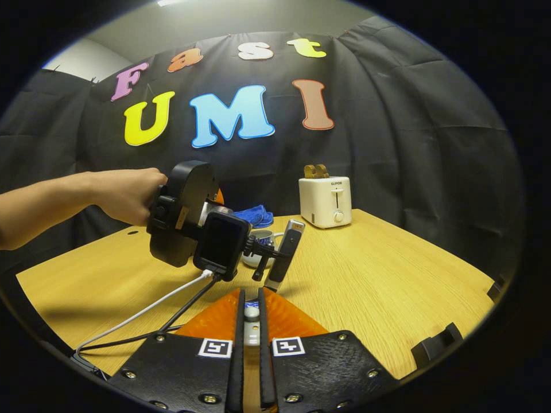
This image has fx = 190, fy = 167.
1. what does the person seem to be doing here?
holding up a handheld gripper device, maybe for a demo
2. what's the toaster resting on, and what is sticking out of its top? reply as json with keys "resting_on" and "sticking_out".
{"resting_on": "table", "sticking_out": "bread slices"}
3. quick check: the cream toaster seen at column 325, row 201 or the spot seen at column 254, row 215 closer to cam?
The cream toaster
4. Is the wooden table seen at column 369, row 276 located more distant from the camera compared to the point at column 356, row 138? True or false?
False
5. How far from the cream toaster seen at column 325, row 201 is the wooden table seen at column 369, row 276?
30.2 centimetres
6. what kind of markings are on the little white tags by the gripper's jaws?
black and white square marker patterns
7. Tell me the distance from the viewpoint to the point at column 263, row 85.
66.0 centimetres
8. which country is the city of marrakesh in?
marrakesh is in morocco.
